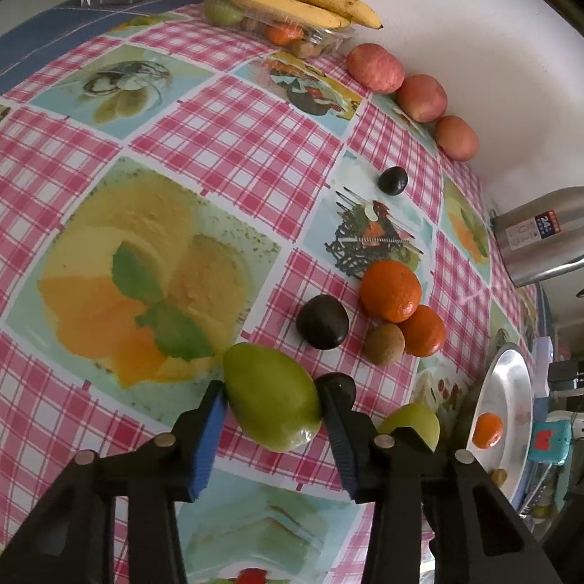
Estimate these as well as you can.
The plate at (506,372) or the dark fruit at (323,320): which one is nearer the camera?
dark fruit
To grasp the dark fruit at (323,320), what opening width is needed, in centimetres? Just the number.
2.8
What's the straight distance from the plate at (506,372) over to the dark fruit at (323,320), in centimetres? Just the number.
28.4
